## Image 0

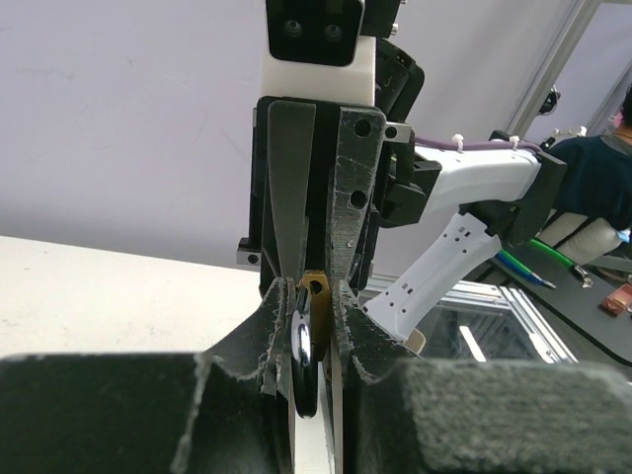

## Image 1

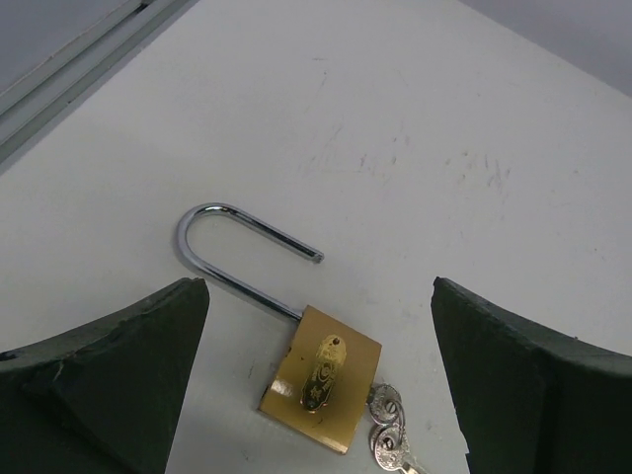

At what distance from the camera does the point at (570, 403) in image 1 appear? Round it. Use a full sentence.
The point at (570, 403) in image 1 has a depth from the camera of 7 cm.
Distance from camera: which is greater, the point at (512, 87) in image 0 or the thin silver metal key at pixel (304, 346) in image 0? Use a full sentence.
Between the point at (512, 87) in image 0 and the thin silver metal key at pixel (304, 346) in image 0, the object deeper in the scene is the point at (512, 87) in image 0.
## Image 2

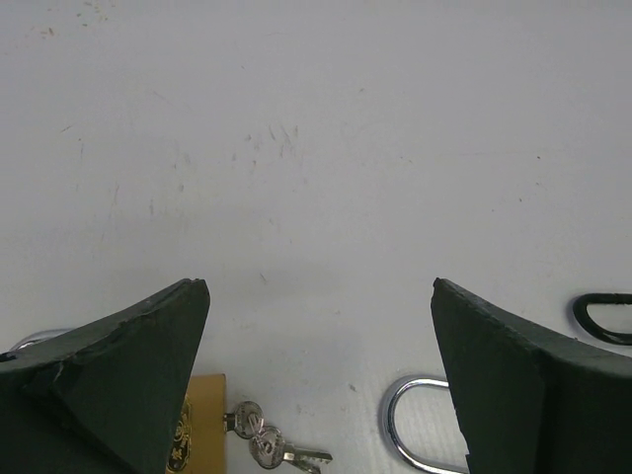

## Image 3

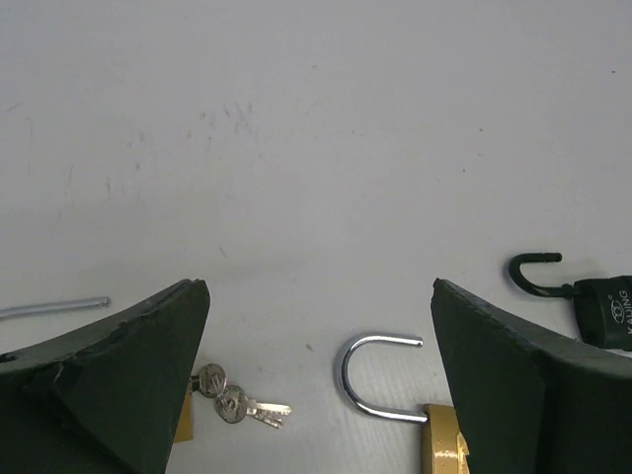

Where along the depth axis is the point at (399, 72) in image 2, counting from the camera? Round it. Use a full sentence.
The z-distance from the camera to the point at (399, 72) in image 2 is 37 cm.
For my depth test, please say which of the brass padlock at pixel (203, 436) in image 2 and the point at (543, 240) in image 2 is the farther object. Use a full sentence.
Out of the brass padlock at pixel (203, 436) in image 2 and the point at (543, 240) in image 2, the one further from the camera is the point at (543, 240) in image 2.
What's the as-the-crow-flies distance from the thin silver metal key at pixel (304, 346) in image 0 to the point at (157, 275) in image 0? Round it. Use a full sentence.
From the thin silver metal key at pixel (304, 346) in image 0 to the point at (157, 275) in image 0 it is 66 cm.
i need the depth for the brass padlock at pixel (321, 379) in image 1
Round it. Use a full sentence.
As far as I can tell, the brass padlock at pixel (321, 379) in image 1 is 18 cm from the camera.
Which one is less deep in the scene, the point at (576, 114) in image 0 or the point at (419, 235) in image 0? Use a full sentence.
Out of the point at (576, 114) in image 0 and the point at (419, 235) in image 0, closest to the camera is the point at (419, 235) in image 0.
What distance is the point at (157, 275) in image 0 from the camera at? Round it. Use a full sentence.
The z-distance from the camera to the point at (157, 275) in image 0 is 70 cm.
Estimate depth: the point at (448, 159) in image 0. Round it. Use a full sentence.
Relative to the camera, the point at (448, 159) in image 0 sits at a depth of 37 cm.
